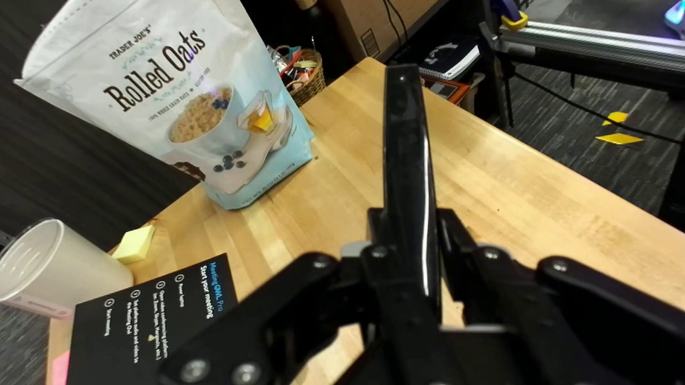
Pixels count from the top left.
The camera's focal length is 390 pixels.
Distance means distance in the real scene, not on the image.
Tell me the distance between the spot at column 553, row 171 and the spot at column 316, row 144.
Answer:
29.0 cm
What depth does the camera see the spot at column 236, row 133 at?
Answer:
43.1 cm
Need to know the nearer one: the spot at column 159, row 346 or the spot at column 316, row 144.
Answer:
the spot at column 159, row 346
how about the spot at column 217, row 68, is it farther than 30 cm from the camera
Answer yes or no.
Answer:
yes
